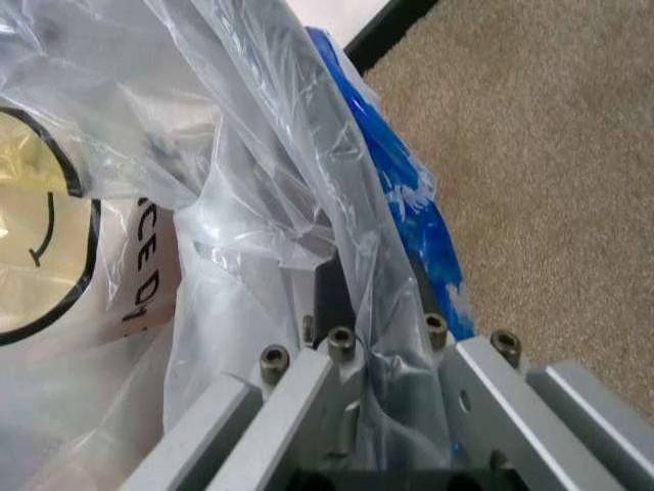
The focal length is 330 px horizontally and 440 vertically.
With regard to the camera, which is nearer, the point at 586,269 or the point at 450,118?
the point at 586,269

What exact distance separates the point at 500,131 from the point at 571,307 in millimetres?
162

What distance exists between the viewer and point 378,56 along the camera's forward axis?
0.476 m

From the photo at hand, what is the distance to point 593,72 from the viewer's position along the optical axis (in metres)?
0.343

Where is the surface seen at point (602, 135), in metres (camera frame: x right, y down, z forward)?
(0.279, -0.083, 0.328)

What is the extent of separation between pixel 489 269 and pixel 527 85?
165mm

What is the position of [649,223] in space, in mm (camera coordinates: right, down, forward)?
(294, -16, 296)

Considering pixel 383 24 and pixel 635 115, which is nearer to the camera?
pixel 635 115

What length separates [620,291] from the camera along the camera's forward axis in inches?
11.55

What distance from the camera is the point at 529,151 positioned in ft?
1.181

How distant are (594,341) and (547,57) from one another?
9.23 inches

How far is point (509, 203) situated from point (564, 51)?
0.139m

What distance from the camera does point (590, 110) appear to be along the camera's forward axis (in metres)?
0.338

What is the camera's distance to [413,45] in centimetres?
45.8

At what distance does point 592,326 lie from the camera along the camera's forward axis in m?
0.296

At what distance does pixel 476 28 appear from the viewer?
41.7cm

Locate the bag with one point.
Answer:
(245, 184)
